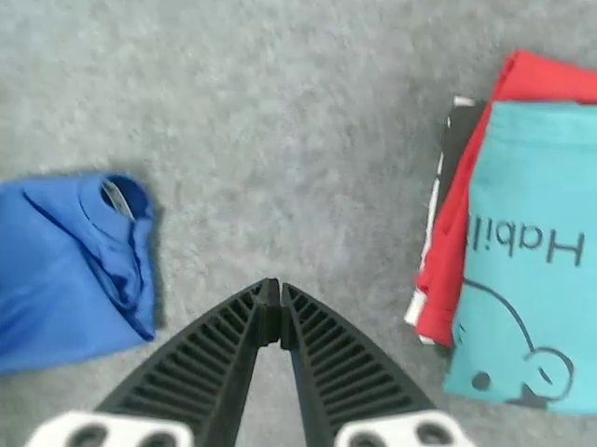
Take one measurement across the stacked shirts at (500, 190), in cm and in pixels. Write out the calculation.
True size ≈ 18.6 cm
Edges: (500, 73), (500, 401)
Size in the image = 401 - 73 = 328 px
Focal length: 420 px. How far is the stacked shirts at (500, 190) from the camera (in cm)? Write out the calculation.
Distance from the camera = focal length × true size / size in the image = 420 × 18.6 / 328 = 23.8 cm
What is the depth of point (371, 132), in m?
0.300
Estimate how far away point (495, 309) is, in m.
0.226
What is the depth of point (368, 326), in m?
0.290
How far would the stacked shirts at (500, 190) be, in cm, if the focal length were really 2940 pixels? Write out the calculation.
Distance from the camera = focal length × true size / size in the image = 2940 × 18.6 / 328 = 166.7 cm
